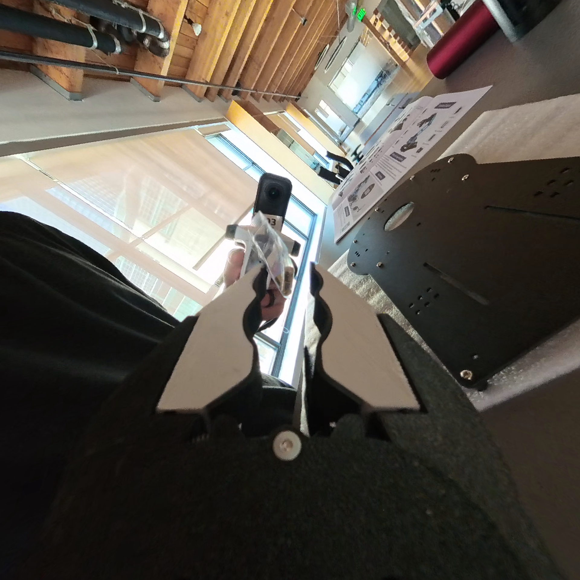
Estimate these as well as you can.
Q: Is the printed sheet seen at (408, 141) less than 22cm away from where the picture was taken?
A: No.
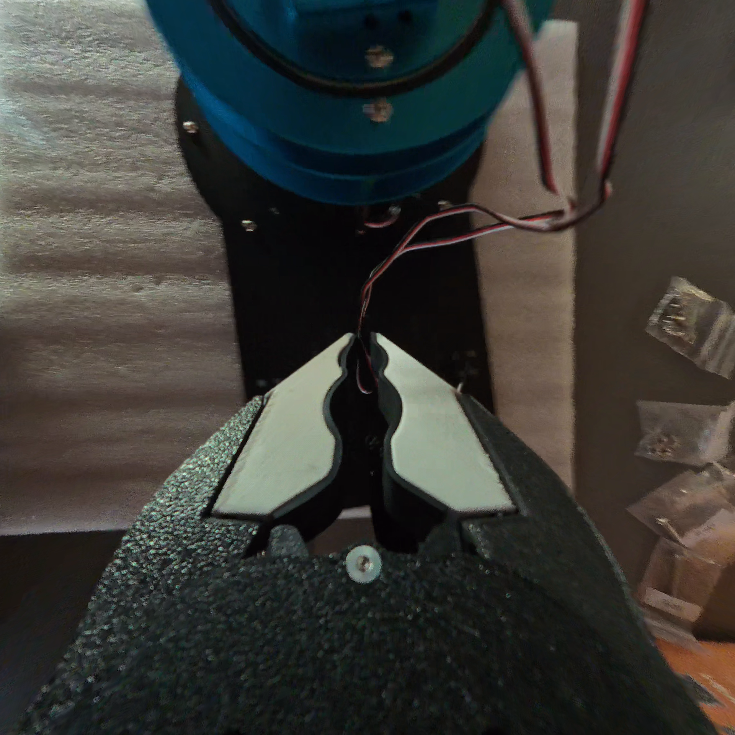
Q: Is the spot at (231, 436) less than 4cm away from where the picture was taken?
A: No.
